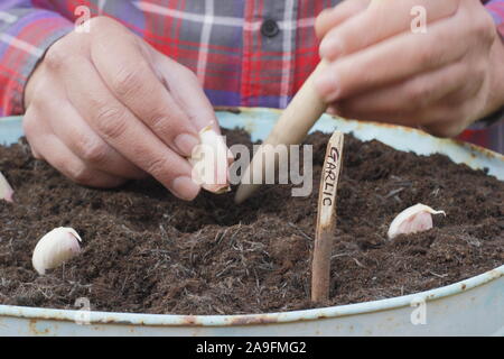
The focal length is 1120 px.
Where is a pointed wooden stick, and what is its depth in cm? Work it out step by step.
Pixel: (325, 219)
Edges: (316, 302), (336, 131)
Apparent size = sqrt((336 - 316)^2 + (302 - 131)^2) = 172 px
Actual size ≈ 8.5 cm
Depth = focal length * actual size / apparent size = 1120 * 8.5 / 172 = 55.3 cm
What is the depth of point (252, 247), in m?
0.61
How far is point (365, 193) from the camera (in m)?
0.72
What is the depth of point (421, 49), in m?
0.64
